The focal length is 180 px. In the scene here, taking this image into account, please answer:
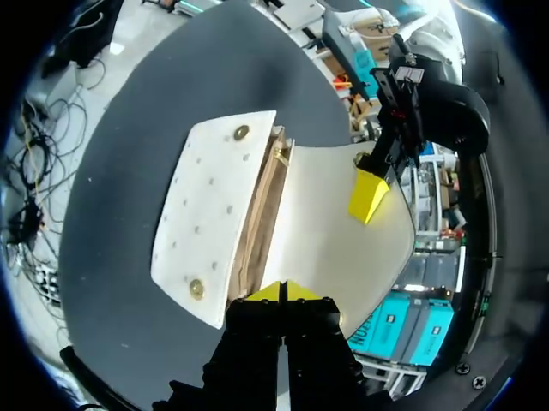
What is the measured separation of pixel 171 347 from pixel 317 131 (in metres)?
0.615

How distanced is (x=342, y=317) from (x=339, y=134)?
0.640 m

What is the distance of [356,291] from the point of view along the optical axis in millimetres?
129

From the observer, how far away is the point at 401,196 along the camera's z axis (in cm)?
12.4

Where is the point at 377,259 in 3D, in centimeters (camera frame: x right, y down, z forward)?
(7.4, 3.7, 12.7)

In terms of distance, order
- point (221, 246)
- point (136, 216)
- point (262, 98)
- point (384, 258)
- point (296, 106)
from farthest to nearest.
point (296, 106) > point (262, 98) > point (136, 216) > point (221, 246) > point (384, 258)

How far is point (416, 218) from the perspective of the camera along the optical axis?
2.111 m

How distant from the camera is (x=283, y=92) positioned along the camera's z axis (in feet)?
1.237

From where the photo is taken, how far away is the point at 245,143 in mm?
166

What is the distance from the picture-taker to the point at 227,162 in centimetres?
16.8

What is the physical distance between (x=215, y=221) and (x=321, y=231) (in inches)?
3.78

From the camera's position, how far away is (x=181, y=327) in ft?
0.683

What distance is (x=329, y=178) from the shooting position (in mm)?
168

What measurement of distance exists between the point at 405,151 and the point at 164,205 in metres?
0.276

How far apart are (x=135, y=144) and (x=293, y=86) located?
412 mm

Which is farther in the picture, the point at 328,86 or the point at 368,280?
the point at 328,86

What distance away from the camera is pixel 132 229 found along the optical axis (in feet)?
0.557

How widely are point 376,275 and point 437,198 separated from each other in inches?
108.62

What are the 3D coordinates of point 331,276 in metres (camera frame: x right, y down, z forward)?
(0.041, 0.054, 0.145)

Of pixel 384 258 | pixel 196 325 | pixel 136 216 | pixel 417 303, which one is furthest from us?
pixel 417 303

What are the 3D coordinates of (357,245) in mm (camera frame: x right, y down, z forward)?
(61, 27, 140)

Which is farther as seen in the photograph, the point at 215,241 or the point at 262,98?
the point at 262,98

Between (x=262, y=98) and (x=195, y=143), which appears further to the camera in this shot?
(x=262, y=98)
